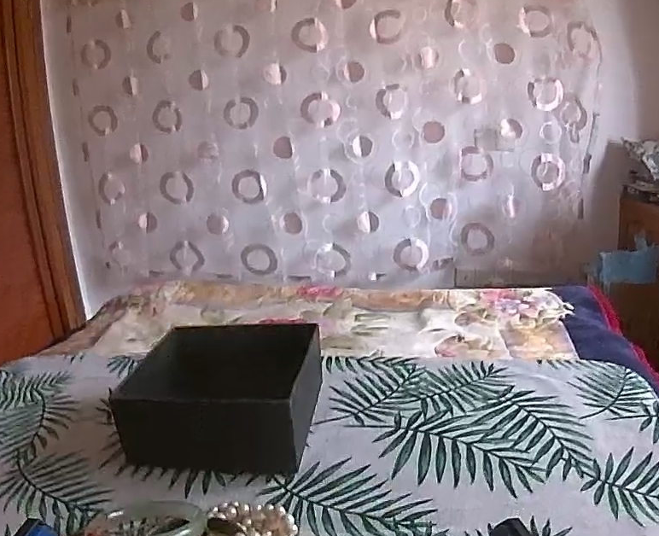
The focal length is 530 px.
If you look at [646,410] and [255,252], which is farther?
[255,252]

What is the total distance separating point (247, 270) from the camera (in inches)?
90.61

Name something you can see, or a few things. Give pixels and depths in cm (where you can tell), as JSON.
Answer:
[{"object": "pale green bangle", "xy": [152, 524]}, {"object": "open black box", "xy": [221, 405], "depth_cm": 30.9}, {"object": "floral bedding", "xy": [362, 307], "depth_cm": 143.5}]

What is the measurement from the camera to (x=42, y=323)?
1329 mm

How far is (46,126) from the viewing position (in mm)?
2095

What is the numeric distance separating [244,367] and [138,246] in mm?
2054

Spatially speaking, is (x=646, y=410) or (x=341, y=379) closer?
(x=646, y=410)

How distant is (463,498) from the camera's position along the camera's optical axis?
290 mm

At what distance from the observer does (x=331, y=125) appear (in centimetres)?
211.0

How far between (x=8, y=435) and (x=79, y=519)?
0.158 m

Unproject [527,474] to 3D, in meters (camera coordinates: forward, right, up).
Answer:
(0.306, 0.132, -0.127)

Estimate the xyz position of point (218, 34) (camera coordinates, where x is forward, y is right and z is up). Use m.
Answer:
(2.045, -0.430, 1.008)

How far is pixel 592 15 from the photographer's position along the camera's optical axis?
1857 millimetres

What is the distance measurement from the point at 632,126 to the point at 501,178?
0.669m

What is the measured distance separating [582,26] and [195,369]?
2186 mm

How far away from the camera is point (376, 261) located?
2.237 metres

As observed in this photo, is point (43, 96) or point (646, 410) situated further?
point (43, 96)

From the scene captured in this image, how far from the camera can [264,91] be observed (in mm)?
2096
